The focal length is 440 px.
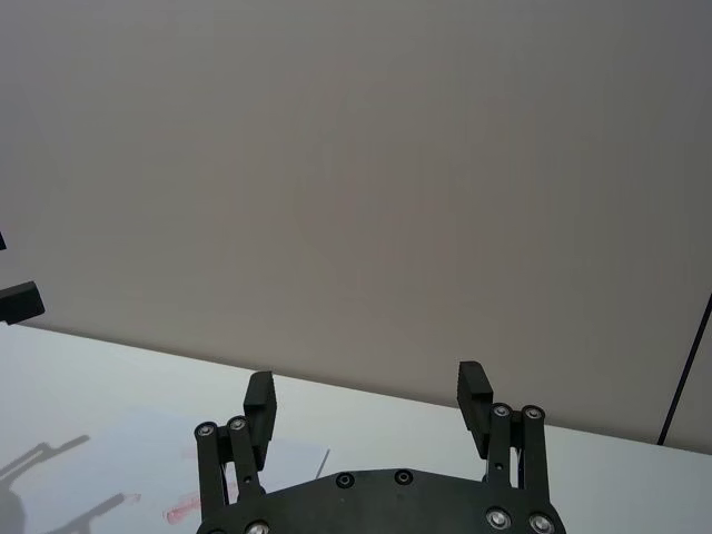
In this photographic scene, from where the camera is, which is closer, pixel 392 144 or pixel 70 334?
pixel 392 144

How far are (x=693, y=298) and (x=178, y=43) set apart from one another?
0.509 m

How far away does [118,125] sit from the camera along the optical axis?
0.436 metres

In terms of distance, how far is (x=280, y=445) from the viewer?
39.3cm

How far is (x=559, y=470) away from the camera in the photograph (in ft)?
1.260

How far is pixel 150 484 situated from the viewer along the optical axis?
351mm

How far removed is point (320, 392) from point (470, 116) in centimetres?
30.7

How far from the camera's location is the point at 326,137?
39.4cm

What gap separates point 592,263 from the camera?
1.255 ft

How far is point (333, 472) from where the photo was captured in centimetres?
37.1

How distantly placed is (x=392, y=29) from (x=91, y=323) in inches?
18.95

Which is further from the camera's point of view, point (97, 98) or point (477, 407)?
point (97, 98)

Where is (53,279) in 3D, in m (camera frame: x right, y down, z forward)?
(-0.371, 0.016, 0.528)

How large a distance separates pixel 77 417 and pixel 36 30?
37.4cm

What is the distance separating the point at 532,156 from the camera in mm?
362

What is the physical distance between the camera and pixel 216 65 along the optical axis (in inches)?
15.47

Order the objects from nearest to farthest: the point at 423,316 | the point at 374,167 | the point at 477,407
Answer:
1. the point at 477,407
2. the point at 374,167
3. the point at 423,316

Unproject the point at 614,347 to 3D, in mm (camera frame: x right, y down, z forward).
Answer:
(240, 75, 406)

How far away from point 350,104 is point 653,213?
0.882ft

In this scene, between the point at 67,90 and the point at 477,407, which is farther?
the point at 67,90

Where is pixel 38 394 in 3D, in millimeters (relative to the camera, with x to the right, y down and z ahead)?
(-325, 129, 439)

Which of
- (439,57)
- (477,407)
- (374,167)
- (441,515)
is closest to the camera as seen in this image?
(441,515)

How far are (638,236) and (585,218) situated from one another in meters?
0.045
